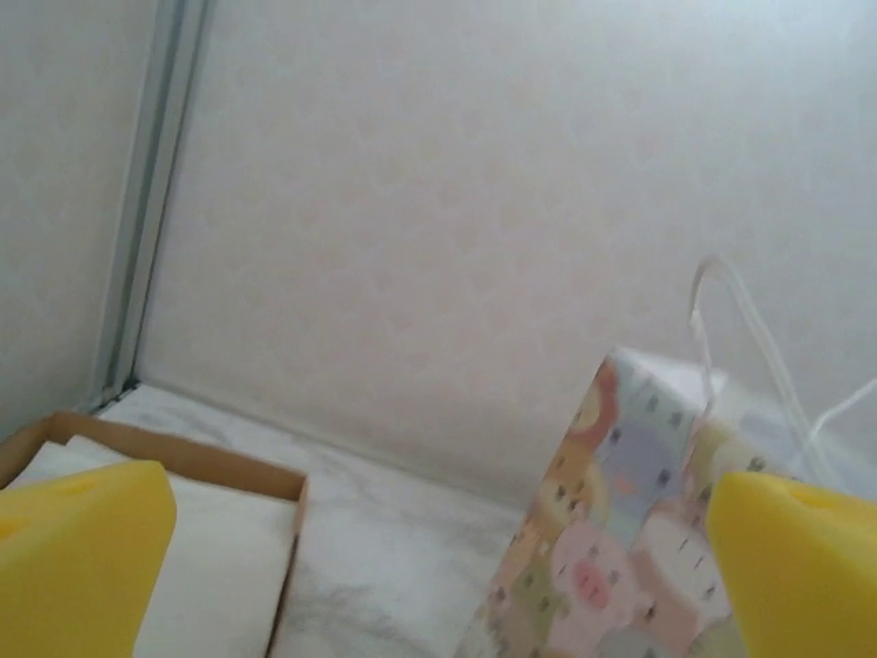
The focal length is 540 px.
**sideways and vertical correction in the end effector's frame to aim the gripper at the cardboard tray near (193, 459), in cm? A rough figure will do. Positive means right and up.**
(-21, -24)

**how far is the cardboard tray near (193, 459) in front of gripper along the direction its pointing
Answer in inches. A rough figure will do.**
10

